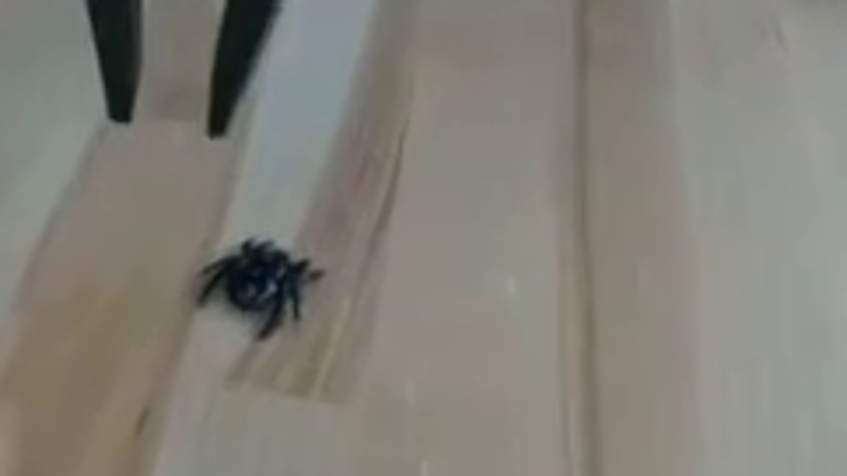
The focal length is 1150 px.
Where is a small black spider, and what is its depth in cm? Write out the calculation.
Pixel: (257, 281)
Opposite edges: (212, 263), (303, 309)
Size in the image = √((303 - 212)² + (309 - 263)²) = 102 px
Physical size ≈ 2.6 cm
Distance from the camera = focal length × physical size / size in the image = 1150 × 2.6 / 102 = 29.3 cm
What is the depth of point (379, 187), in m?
0.32
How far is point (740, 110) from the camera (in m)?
0.38
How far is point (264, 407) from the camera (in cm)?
26.3
